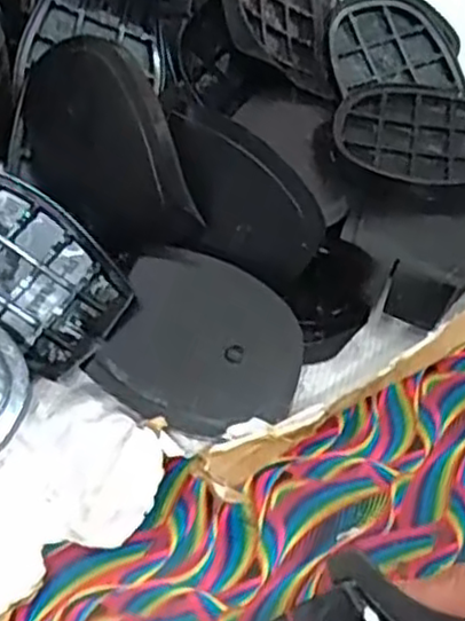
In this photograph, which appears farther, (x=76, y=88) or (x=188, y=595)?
(x=76, y=88)

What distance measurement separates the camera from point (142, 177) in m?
0.424

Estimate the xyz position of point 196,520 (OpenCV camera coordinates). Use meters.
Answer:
(-0.016, 0.096, 0.376)

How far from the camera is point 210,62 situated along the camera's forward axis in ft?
1.783

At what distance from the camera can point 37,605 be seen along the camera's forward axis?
36.0cm

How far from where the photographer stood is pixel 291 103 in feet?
1.637

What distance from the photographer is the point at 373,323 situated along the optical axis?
0.447m

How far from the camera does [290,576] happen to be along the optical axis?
0.353m

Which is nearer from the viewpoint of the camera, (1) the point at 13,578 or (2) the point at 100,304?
(1) the point at 13,578

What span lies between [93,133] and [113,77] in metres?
0.035

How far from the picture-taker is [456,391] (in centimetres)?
41.4

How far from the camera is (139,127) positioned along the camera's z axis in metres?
0.415

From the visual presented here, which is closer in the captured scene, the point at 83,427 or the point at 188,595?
the point at 188,595

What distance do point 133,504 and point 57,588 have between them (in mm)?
47

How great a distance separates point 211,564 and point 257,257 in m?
0.155

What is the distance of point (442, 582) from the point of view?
0.960 ft

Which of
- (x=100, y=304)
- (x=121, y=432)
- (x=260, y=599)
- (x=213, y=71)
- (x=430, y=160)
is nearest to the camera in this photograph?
(x=260, y=599)

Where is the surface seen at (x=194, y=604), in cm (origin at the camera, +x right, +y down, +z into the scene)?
(-1.6, 12.5, 35.3)

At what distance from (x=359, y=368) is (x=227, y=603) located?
141 millimetres

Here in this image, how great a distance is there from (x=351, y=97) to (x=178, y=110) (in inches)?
5.68

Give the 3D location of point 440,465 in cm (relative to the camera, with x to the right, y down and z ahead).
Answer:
(10.1, 7.5, 38.4)

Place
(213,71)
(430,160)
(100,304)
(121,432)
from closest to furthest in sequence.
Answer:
(121,432), (100,304), (430,160), (213,71)

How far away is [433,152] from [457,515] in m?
0.231
